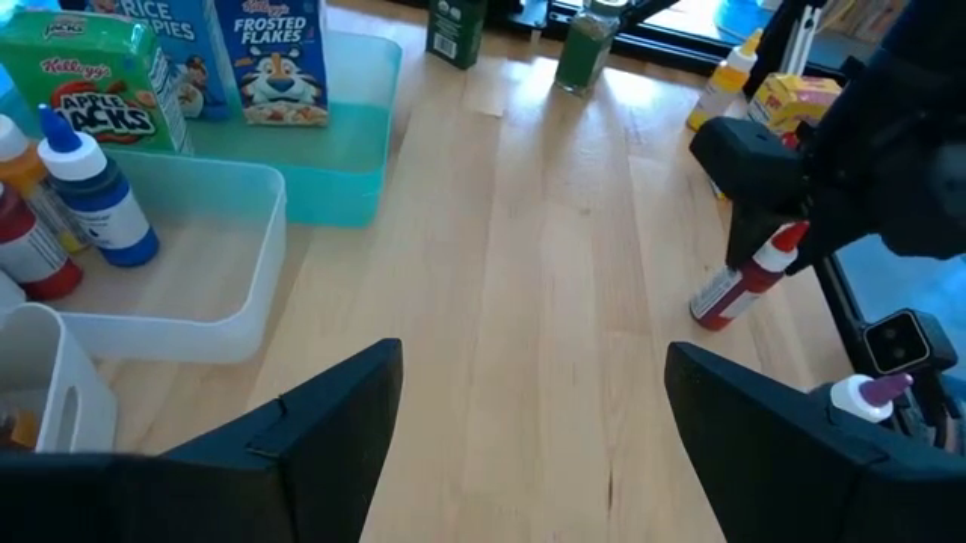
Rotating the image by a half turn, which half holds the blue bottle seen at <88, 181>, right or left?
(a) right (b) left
a
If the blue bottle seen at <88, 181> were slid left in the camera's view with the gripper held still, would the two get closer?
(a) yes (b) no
b
